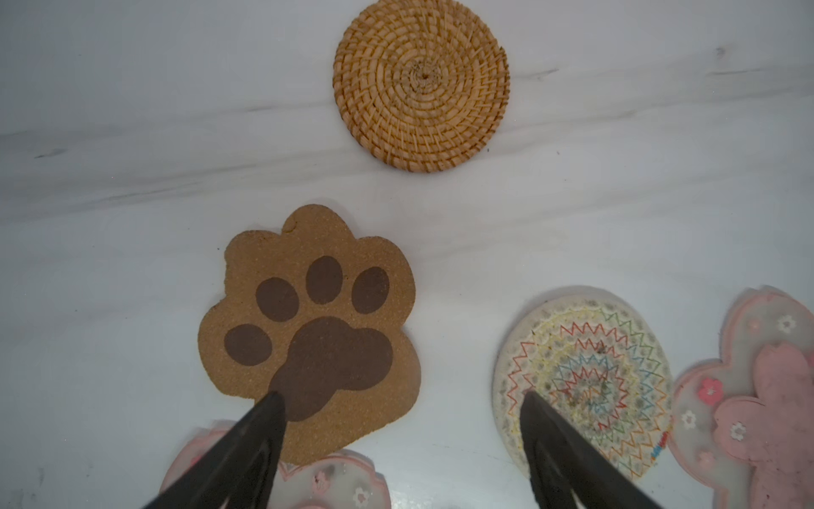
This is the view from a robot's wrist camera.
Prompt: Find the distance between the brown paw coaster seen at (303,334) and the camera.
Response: 15.6 centimetres from the camera.

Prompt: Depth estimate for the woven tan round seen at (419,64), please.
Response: I'd estimate 17.4 centimetres.

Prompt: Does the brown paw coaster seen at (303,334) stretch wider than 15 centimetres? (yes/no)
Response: no

